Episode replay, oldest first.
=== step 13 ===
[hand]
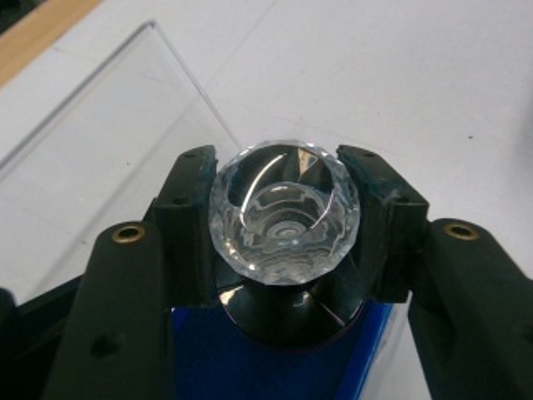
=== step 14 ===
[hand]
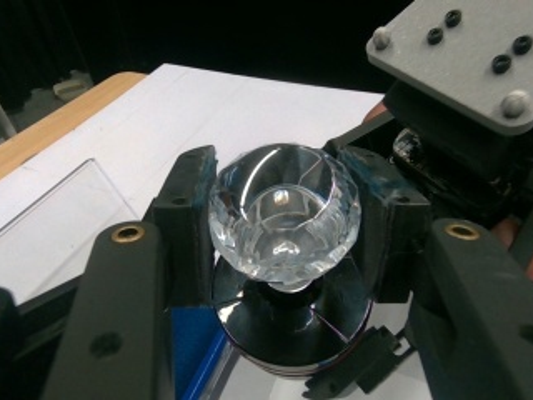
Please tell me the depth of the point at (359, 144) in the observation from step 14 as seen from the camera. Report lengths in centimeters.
17.1 cm
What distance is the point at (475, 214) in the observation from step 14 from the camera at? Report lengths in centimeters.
13.8 cm
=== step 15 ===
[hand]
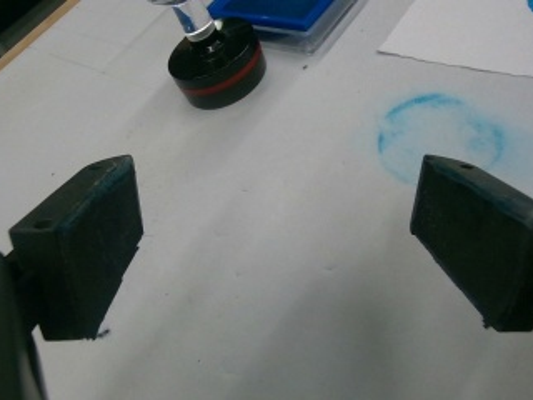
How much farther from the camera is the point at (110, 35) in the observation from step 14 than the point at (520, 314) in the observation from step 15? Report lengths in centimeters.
111.9 cm
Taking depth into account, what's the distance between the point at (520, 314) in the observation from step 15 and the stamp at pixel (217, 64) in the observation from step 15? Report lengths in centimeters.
16.6 cm
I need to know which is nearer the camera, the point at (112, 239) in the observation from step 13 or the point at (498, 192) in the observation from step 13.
The point at (112, 239) in the observation from step 13
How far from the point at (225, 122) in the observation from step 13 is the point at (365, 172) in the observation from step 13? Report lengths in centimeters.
14.7 cm
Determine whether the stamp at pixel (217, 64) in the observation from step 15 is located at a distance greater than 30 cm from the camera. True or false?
False
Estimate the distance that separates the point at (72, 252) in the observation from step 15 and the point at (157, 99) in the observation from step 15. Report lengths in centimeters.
18.0 cm
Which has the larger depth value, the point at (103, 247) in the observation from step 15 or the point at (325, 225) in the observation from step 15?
The point at (325, 225) in the observation from step 15
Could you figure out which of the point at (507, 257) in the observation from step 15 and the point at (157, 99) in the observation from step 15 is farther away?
The point at (157, 99) in the observation from step 15
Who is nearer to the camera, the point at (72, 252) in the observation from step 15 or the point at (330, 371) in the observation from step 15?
The point at (72, 252) in the observation from step 15
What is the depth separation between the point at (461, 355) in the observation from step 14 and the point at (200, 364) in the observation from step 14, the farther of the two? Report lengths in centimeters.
15.0 cm
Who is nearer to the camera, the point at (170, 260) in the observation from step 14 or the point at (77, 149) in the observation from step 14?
The point at (170, 260) in the observation from step 14
